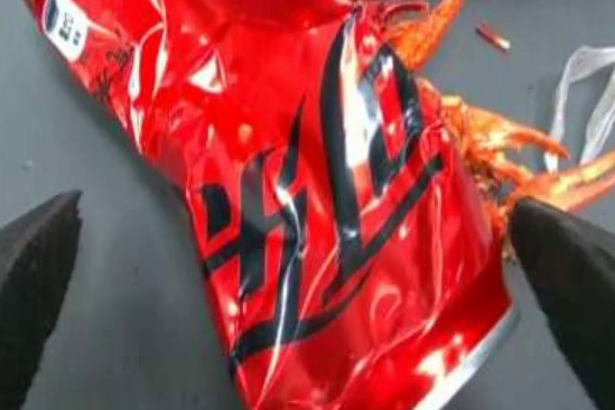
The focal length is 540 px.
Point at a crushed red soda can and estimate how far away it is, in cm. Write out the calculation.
Pixel: (348, 249)
Endpoints: (170, 178), (395, 56)
Size in pixels = sqrt((395 - 170)^2 + (178 - 56)^2) = 256 px
Real size ≈ 5.2 cm
Distance from the camera = focal length * real size / size in pixels = 540 * 5.2 / 256 = 11.0 cm
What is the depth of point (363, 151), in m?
0.103
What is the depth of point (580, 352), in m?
0.101
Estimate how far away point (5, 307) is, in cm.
8.5
